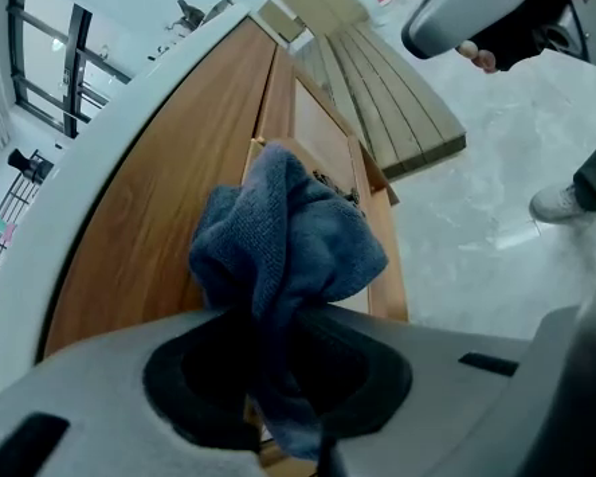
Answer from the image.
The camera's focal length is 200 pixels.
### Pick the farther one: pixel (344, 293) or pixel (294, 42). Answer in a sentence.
That would be pixel (294, 42).

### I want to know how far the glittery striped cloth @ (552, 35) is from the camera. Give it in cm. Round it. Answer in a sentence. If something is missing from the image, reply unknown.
unknown

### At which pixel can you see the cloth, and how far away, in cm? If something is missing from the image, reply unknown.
(290, 241), 10 cm

